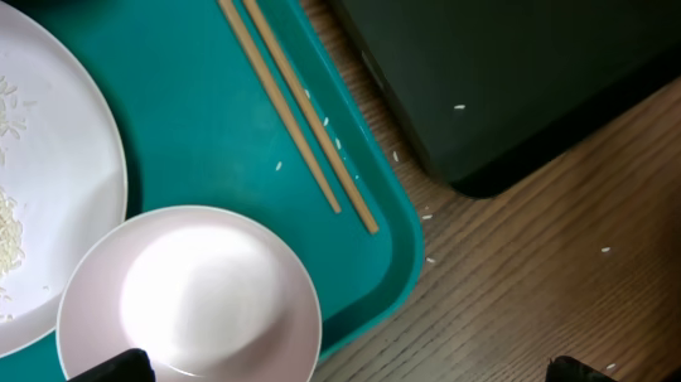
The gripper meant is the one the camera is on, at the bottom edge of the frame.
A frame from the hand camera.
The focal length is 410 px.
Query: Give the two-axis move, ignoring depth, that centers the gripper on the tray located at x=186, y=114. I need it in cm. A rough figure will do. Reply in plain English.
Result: Needs 9 cm to the left and 3 cm up to point at the tray located at x=186, y=114.
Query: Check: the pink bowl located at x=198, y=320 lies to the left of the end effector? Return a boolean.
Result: true
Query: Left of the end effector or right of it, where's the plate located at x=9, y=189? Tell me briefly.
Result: The answer is left.
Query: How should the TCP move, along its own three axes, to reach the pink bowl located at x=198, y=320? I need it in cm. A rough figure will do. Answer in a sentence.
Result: The gripper should go 9 cm to the left, 8 cm down and 11 cm forward.
